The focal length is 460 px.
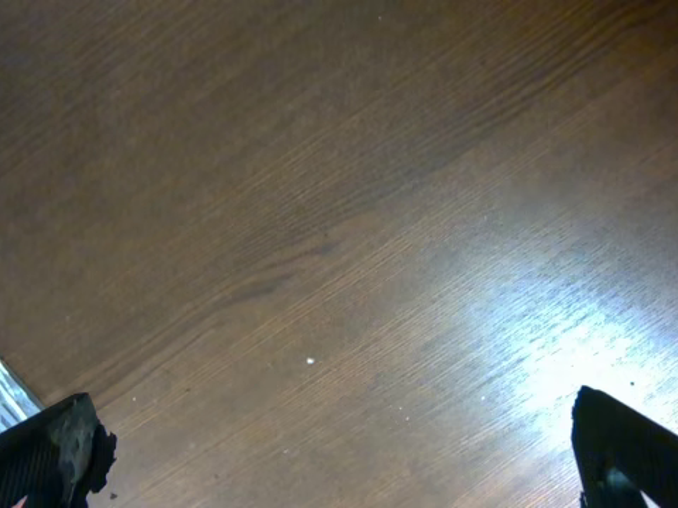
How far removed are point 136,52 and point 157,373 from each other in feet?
0.732

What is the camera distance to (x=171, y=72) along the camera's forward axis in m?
0.302

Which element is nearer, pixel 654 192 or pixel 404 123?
pixel 404 123

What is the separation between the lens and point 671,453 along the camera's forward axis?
0.230 feet

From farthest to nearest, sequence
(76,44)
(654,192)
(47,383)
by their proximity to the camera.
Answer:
(654,192) > (47,383) > (76,44)

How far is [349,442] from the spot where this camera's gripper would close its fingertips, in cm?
27.4

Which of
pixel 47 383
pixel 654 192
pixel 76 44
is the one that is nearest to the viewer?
pixel 76 44

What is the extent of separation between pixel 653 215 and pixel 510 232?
0.353ft

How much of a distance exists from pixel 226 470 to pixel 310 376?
9.7 cm

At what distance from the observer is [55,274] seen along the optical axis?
0.311 metres

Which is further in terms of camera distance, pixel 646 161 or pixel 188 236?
pixel 646 161

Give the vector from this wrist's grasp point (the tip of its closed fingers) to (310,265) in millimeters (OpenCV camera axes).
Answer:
(-16, -26, 232)

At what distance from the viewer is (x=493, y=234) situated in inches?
13.21

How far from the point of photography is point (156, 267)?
1.040ft

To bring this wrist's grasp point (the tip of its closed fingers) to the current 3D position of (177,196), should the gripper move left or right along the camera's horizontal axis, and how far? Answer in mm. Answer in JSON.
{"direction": "left", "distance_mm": 107}

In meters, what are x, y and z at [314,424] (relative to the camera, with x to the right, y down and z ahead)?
(-0.019, 0.127, 0.342)

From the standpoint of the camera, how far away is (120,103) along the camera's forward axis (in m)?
0.301

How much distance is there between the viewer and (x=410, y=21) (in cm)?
31.2

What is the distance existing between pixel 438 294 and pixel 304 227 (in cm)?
10.9

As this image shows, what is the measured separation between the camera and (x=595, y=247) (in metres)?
0.344

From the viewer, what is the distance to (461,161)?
1.072ft

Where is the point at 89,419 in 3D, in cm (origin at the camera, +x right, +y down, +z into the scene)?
(-4.7, 3.1, 8.3)

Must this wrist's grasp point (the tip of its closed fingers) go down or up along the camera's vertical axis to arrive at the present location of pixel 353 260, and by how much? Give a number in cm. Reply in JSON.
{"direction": "up", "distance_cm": 3.0}

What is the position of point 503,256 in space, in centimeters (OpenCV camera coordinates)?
(11.9, 0.2, 33.8)

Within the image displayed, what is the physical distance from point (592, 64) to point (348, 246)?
0.214m

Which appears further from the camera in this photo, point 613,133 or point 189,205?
point 613,133

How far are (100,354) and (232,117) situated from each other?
193 millimetres
